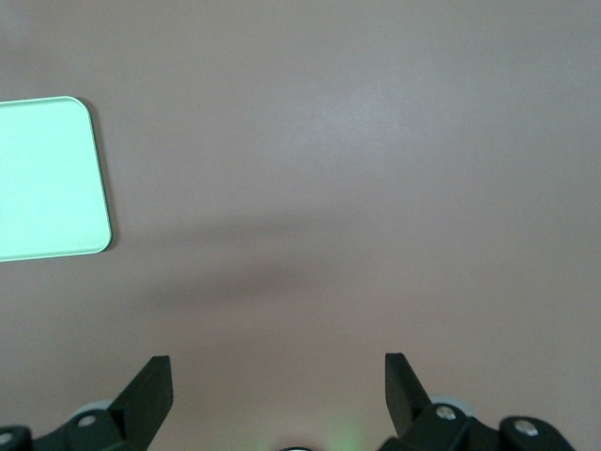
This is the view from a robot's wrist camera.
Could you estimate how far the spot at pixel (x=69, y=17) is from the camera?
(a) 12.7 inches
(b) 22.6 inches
(b)
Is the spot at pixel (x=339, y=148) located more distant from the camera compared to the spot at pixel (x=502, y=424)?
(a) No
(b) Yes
(b)
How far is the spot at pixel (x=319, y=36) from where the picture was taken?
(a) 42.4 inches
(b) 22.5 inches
(b)
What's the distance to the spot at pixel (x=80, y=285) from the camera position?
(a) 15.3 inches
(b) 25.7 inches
(b)
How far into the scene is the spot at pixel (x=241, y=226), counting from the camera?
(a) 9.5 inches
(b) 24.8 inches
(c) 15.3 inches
(b)
